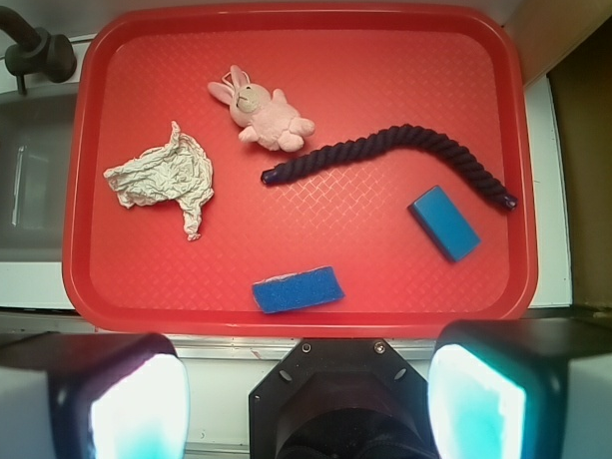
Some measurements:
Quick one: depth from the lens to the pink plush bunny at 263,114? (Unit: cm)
Estimated at 31.1 cm.
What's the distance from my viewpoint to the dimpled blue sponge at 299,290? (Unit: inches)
About 11.7 in.
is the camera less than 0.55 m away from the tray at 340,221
Yes.
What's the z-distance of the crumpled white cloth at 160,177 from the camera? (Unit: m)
Estimated at 0.314 m.
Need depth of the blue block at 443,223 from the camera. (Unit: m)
It's roughly 0.312 m from the lens.
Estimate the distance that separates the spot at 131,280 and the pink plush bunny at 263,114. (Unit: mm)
They're about 209 mm apart.
